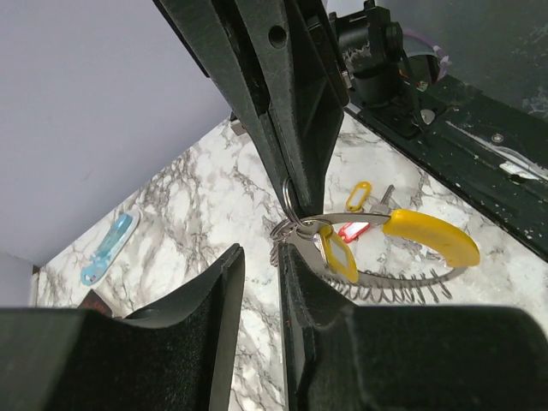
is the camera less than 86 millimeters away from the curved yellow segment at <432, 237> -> No
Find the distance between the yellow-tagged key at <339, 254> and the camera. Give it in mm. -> That's 166 millimeters.
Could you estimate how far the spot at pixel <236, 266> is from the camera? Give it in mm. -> That's 117 millimeters.
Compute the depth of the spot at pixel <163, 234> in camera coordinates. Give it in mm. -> 603 millimeters from the camera.
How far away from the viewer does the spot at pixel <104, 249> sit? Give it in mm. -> 660 millimeters from the camera.
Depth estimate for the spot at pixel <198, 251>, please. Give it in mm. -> 537 millimeters from the camera.
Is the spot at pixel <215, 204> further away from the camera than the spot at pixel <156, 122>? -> No
